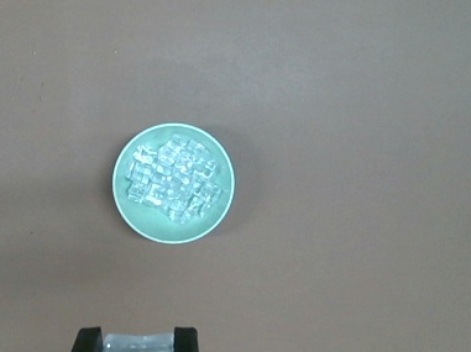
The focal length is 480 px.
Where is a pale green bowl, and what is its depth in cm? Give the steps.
Position in the image: (142, 217)
Edges: (113, 184), (234, 184)
Apparent size = 234 - 113 = 121 px
Real size ~ 13.5 cm
Depth = focal length * real size / apparent size = 480 * 13.5 / 121 = 53.6 cm
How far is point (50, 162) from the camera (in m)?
0.58
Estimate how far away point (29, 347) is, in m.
0.61
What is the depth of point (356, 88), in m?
0.57
